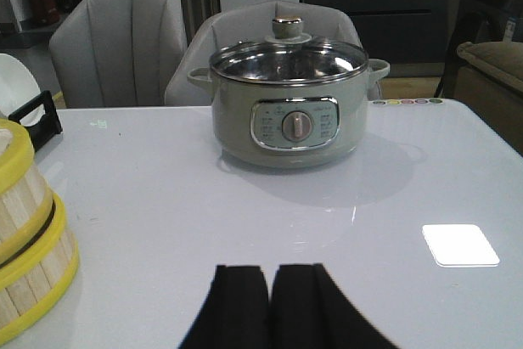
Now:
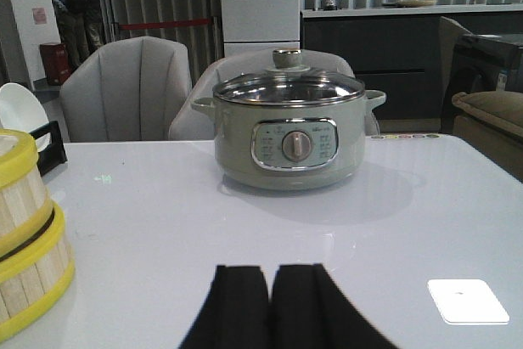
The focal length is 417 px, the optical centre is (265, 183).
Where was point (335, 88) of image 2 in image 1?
[338, 62]
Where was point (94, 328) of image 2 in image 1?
[102, 322]
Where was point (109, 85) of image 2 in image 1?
[99, 37]
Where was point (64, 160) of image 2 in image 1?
[60, 131]
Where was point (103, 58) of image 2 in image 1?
[92, 7]
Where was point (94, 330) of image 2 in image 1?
[102, 325]
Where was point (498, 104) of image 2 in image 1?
[505, 57]
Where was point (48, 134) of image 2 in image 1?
[41, 105]
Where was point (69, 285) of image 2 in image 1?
[74, 276]
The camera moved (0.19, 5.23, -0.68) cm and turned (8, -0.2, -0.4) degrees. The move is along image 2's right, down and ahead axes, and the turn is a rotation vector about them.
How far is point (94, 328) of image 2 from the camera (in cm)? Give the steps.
In image 1: (102, 322)
Lens distortion: small
Corrected for the turn = (102, 322) rotated by (-8, 0.2, 0.4) degrees = (93, 389)
Disparity in y = 389 − 328 = 61 px
Pixels from centre = 389 − 183 = 206 px
Depth = (focal length × move down − pixels from centre × move ahead) / disparity = (417 × 5.23 − 206 × (-0.68)) / 61 = (2180.91 − (-140.08)) / 61 = 2320.99 / 61 = 38.0 cm
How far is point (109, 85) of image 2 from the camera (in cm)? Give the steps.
In image 1: (99, 37)
Lens distortion: small
Corrected for the turn = (99, 37) rotated by (-8, 0.2, 0.4) degrees = (108, 99)
Disparity in y = 99 − 85 = 14 px
Pixels from centre = 99 − 183 = -84 px
Depth = (focal length × move down − pixels from centre × move ahead) / disparity = (417 × 5.23 − (-84) × (-0.68)) / 14 = (2180.91 − 57.12) / 14 = 2123.79 / 14 = 151.7 cm
